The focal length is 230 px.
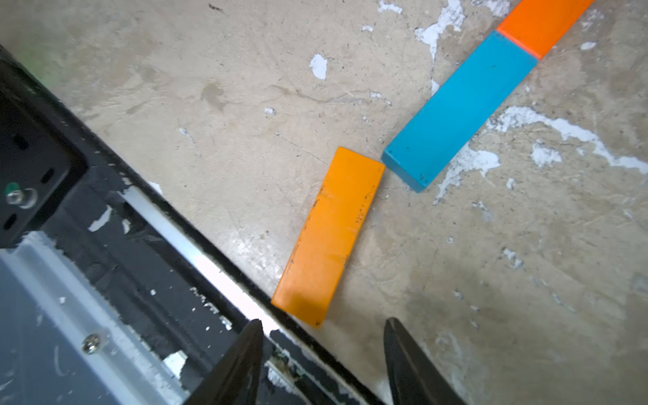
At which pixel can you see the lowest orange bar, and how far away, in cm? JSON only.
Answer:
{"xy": [329, 234], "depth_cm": 12.0}

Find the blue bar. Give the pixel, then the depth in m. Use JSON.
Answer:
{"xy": [459, 109], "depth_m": 0.122}

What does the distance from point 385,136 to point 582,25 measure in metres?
0.132

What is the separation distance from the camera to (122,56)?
17.2cm

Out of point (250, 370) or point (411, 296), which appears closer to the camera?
point (250, 370)

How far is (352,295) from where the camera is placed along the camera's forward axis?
12.8 cm

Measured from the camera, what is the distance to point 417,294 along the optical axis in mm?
125

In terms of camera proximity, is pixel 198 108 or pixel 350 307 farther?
pixel 198 108

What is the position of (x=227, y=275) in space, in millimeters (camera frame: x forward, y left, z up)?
(138, 57, -41)

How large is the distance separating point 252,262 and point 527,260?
152 mm

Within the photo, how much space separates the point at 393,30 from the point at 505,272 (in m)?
0.152

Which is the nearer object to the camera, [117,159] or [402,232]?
[402,232]

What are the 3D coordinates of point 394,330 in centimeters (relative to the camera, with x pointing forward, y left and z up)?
(8.5, -2.7, -4.4)

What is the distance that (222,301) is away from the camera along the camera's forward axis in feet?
0.448

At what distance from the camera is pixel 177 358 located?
13.2cm

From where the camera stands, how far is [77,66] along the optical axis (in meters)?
0.175

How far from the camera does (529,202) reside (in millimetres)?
125

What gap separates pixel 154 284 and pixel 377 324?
13.7 centimetres

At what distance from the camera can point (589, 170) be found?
12.4 centimetres
